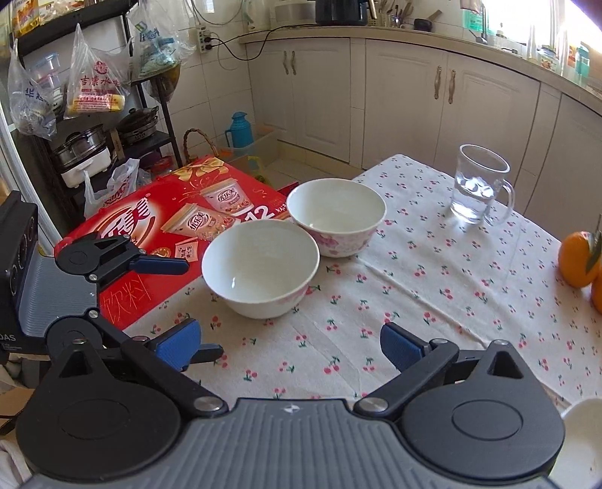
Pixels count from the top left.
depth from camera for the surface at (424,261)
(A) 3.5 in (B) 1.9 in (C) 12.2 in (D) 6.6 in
C
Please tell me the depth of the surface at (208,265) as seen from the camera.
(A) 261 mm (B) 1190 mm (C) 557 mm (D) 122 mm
A
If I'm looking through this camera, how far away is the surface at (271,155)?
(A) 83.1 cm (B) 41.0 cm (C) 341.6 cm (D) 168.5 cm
D
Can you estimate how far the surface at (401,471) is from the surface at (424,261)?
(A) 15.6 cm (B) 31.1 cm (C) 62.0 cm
B
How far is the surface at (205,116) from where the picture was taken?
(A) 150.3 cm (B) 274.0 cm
A
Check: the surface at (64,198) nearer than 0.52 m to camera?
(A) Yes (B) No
B
